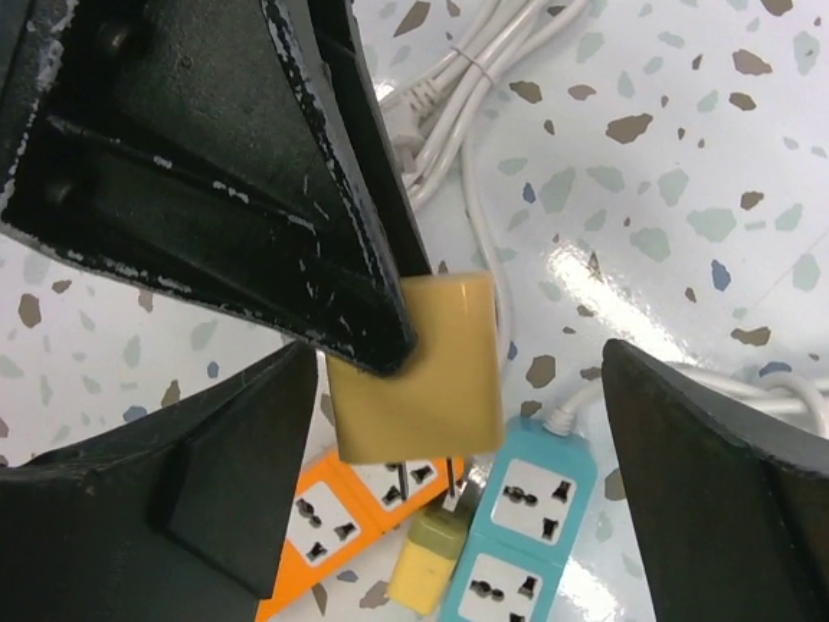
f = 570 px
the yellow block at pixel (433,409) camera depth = 5.2 in
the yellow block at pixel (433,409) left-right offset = 0.2 in left
